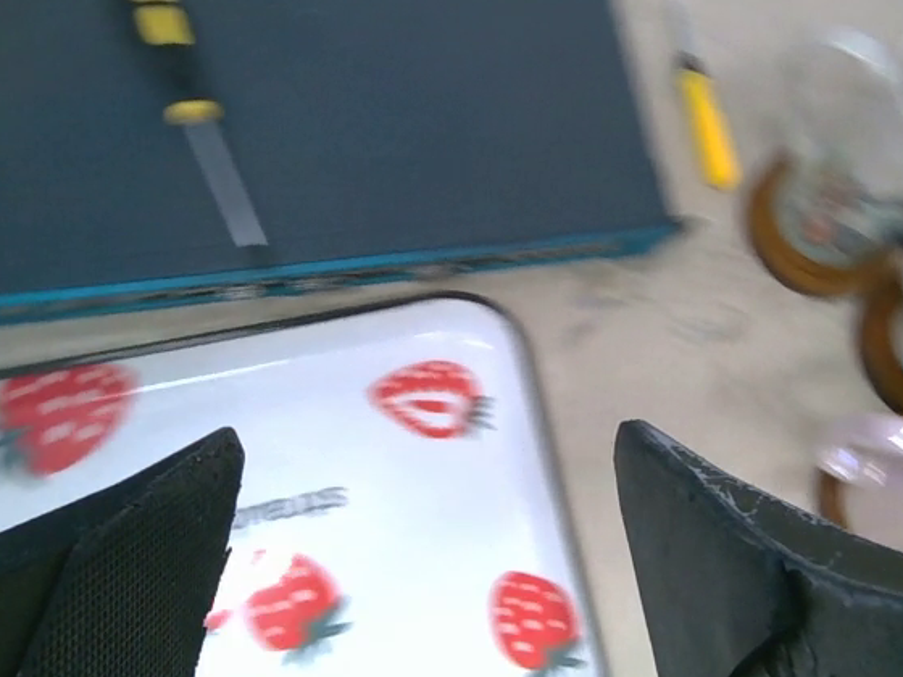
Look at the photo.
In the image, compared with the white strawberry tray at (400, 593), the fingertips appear higher.
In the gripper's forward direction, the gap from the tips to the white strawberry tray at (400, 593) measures 6.4 centimeters.
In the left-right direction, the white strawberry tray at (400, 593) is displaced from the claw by 3.0 centimeters to the left.
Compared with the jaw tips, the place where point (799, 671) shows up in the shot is lower.
